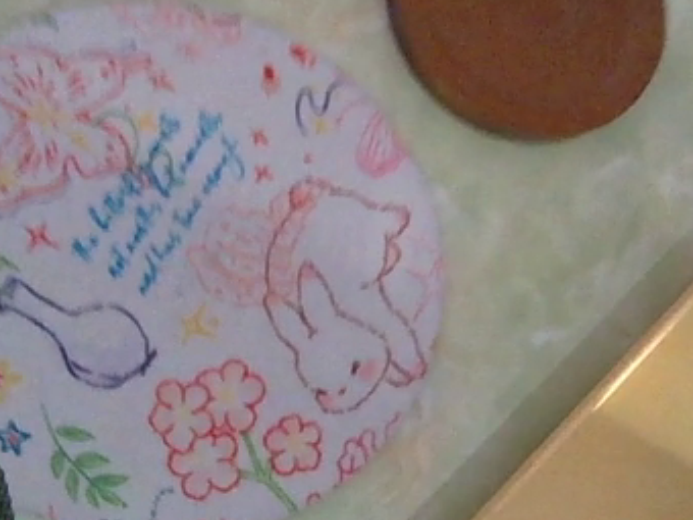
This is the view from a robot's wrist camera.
The camera sees the spot at pixel [94, 158] at a depth of 10.3 inches.
Relative to the camera, the spot at pixel [451, 347] sits at a depth of 11.1 inches.
Measured from the camera, the farther of the spot at pixel [673, 1] and the spot at pixel [316, 366] is the spot at pixel [673, 1].
Looking through the camera, the spot at pixel [13, 127] is about 10.1 inches away.
From where the picture was taken, the spot at pixel [41, 396] is about 9.9 inches away.
